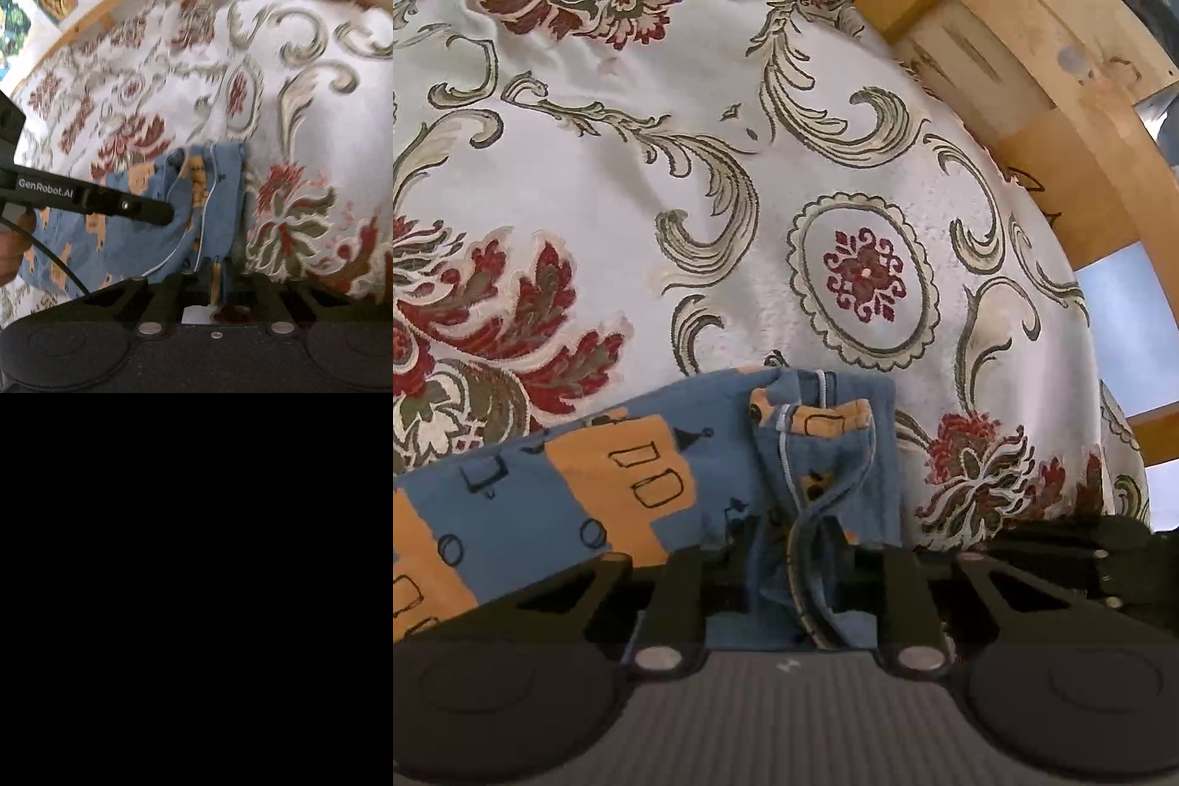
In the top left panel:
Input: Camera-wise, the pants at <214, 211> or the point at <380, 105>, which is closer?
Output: point at <380, 105>
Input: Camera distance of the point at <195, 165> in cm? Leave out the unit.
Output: 18
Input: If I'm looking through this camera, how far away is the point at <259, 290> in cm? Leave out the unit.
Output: 8
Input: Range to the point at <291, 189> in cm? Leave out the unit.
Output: 12
